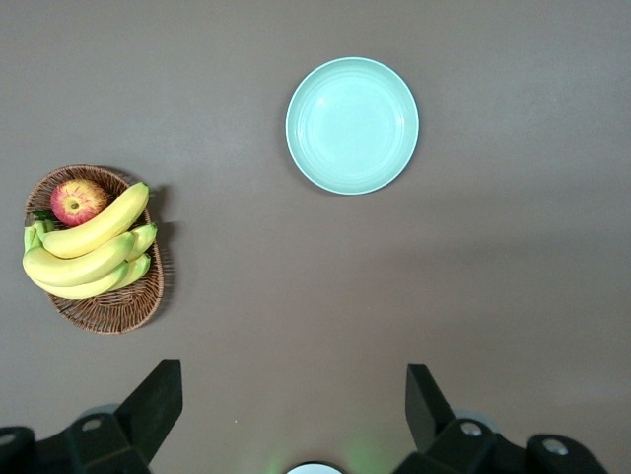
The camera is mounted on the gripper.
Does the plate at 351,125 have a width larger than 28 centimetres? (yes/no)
no
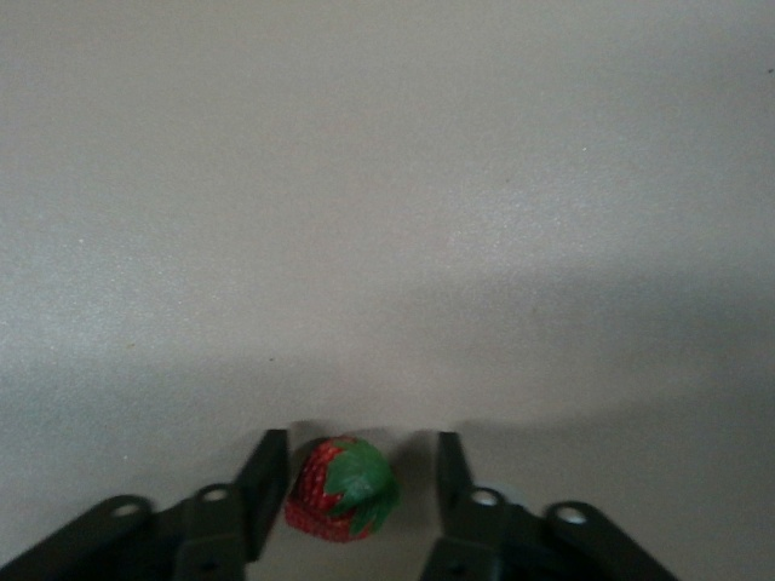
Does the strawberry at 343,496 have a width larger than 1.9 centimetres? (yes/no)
yes
